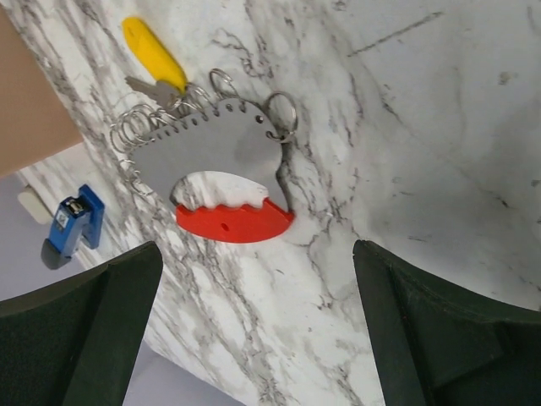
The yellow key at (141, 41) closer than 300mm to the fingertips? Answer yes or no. yes
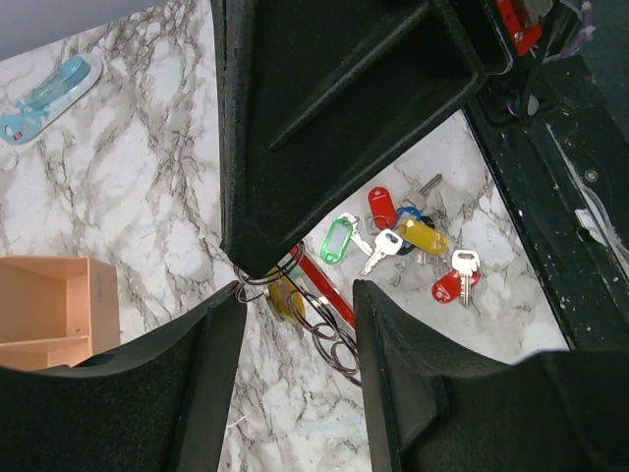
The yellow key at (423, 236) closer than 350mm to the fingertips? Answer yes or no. yes
